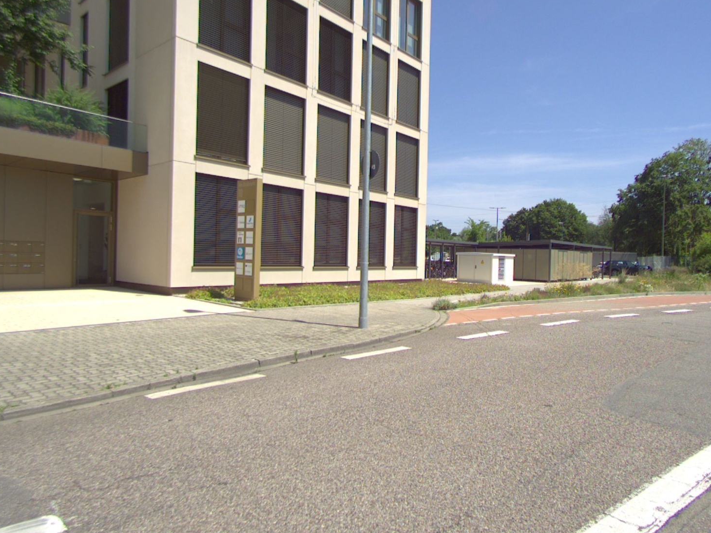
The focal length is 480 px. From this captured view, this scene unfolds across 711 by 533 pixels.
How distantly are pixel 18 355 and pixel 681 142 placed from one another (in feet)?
248

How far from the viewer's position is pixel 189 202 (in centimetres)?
1566

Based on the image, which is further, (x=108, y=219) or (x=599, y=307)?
(x=108, y=219)

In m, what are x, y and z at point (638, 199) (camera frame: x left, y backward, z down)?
(-36.48, -61.73, -8.38)

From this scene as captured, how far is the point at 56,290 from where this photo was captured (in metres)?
15.2

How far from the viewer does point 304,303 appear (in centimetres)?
1386

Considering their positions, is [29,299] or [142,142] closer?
[29,299]

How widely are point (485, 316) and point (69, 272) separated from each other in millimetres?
13975

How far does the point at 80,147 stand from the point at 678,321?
56.2 ft

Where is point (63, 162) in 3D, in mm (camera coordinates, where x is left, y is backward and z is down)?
(9913, -16539, -3382)

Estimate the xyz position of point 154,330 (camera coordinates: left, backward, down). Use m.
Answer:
(3.73, -9.05, 1.14)

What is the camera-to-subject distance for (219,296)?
14.8m

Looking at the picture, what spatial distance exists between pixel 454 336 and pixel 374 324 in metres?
1.91

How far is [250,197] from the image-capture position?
14224 mm

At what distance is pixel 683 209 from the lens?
54.5 meters

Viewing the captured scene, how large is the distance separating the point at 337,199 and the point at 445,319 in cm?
1037

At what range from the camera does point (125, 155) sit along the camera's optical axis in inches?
622

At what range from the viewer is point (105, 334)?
8503 mm

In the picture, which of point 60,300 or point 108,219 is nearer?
point 60,300

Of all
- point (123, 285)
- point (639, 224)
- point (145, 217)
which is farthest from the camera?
point (639, 224)

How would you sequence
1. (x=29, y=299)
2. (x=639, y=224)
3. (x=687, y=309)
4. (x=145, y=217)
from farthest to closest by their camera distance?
(x=639, y=224), (x=145, y=217), (x=687, y=309), (x=29, y=299)

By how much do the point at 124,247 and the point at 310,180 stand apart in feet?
24.0

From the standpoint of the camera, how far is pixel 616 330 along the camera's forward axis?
10262mm
